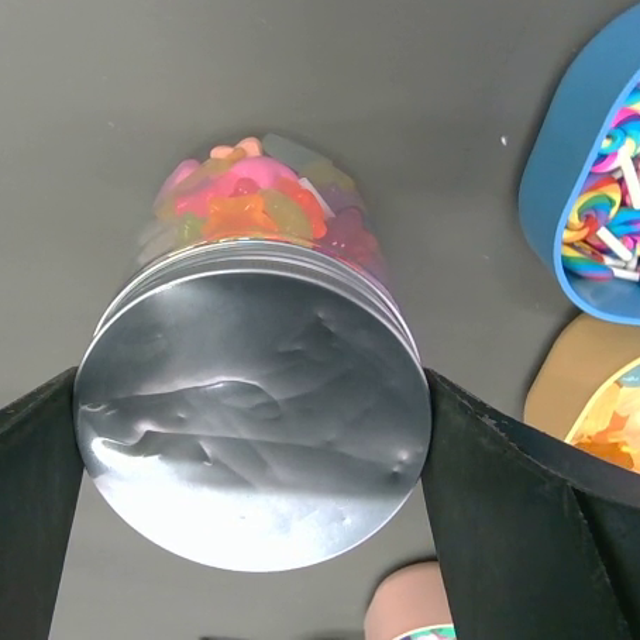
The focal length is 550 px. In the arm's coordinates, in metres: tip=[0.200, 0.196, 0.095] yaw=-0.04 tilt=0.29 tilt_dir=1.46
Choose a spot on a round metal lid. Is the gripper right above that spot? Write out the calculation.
Round metal lid: at (254, 410)
Going straight down, the gripper lands at: (253, 381)
Error right in the image: about 0.000 m
Error up in the image: about 0.014 m (measured parallel to the ground, though from here the point appears below the landing spot)
Image right, in the arm's axes = (cos(yaw), sin(yaw)) = (cos(-0.04), sin(-0.04)) = (0.999, -0.040)
Image up, in the arm's axes = (-sin(yaw), cos(yaw)) = (0.040, 0.999)
Move = error right * image right + error up * image up = 0.000 * (0.999, -0.040) + 0.014 * (0.040, 0.999) = (0.001, 0.014) m
New position = tip + move = (0.200, 0.196) + (0.001, 0.014) = (0.201, 0.210) m
Length of the move = sqrt(0.001^2 + 0.014^2) = 0.014 m
Lined up (within 0.02 m)? 0.014 < 0.02, so yes
